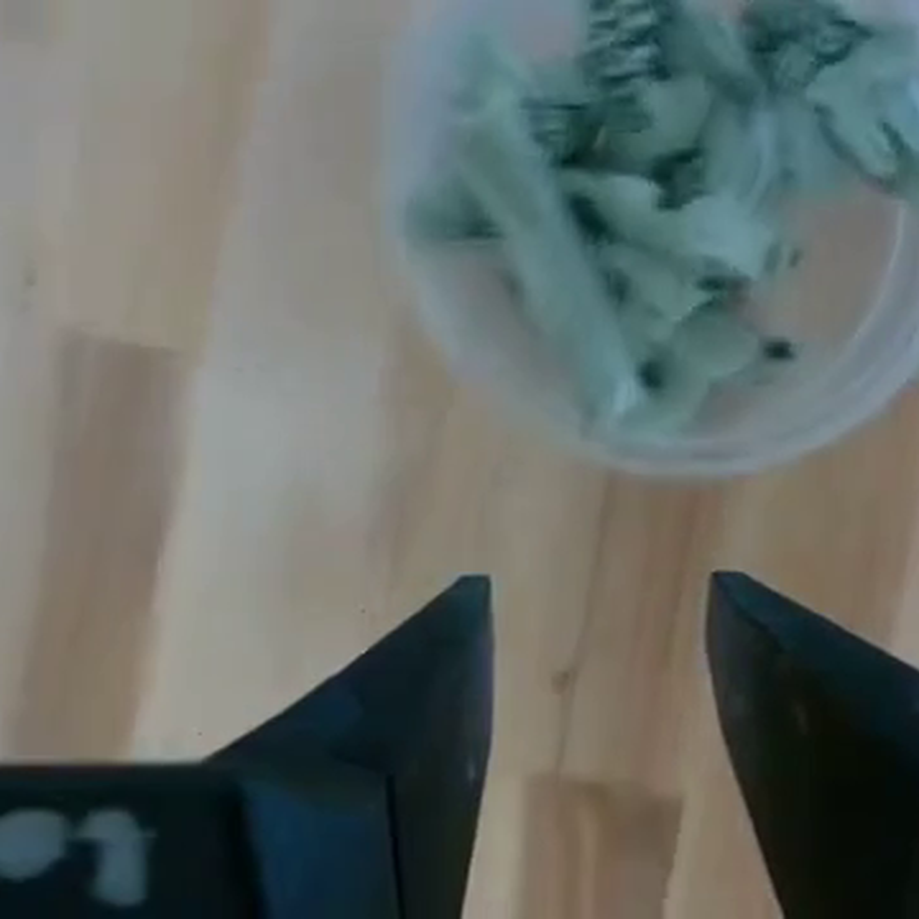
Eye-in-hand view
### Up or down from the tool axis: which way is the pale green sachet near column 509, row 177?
up

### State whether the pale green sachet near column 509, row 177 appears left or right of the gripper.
left

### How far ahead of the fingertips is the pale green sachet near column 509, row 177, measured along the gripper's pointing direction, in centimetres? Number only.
4.5

